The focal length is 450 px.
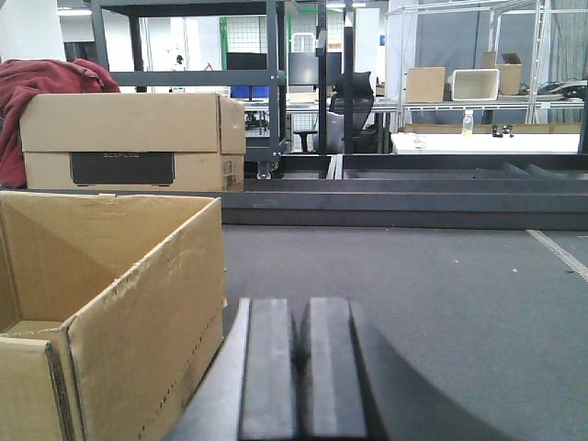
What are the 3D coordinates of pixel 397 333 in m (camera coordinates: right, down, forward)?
(0.138, 0.171, 0.605)

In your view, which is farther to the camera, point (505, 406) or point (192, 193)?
point (192, 193)

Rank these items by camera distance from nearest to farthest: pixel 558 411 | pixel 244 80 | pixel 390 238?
pixel 558 411 → pixel 390 238 → pixel 244 80

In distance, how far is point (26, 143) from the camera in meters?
1.063

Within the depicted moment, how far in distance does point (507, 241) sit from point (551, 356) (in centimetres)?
38.5

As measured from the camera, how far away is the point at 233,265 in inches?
32.59

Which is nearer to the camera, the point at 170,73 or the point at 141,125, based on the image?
the point at 141,125

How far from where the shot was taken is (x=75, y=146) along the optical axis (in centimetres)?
105.2

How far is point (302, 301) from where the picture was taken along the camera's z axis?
2.253 ft

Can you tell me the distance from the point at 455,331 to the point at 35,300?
57.0cm

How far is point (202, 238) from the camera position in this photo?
0.494 metres

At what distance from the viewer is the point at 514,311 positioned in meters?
0.652

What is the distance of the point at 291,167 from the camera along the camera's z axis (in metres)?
1.898

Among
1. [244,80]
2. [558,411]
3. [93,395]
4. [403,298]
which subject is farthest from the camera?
[244,80]

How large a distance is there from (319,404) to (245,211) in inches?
37.90

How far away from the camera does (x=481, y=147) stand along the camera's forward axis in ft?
7.031

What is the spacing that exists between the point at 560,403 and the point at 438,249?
41.8 centimetres

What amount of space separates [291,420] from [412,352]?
1.765 ft

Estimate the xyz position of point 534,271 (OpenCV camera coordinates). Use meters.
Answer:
(0.406, 0.112, 0.771)

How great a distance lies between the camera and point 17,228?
59.5 centimetres

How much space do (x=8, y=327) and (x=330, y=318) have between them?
655mm

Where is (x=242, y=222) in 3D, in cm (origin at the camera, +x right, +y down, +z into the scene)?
(-11.7, 4.0, 103.9)

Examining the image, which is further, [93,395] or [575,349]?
[575,349]
